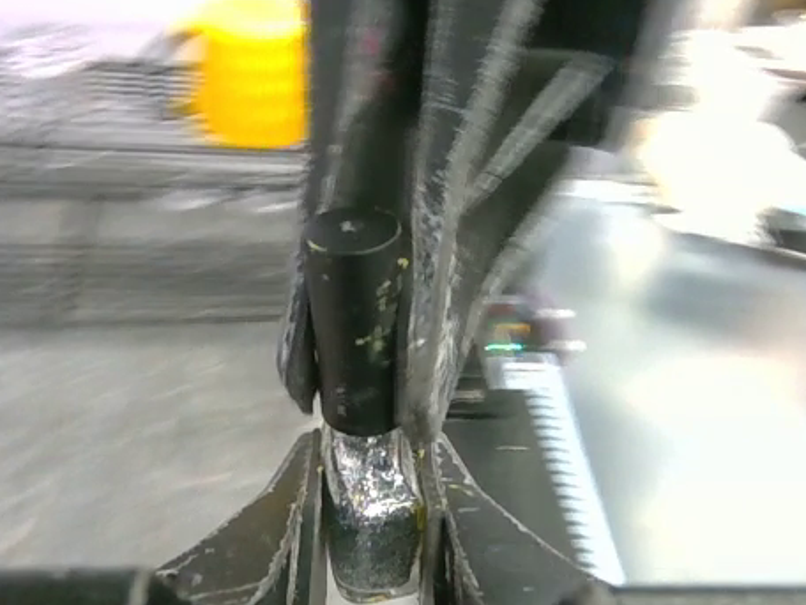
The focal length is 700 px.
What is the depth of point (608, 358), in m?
0.621
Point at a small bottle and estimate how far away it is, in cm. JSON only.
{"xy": [372, 517], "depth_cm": 11.1}
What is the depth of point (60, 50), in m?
0.449
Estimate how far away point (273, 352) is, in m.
0.570
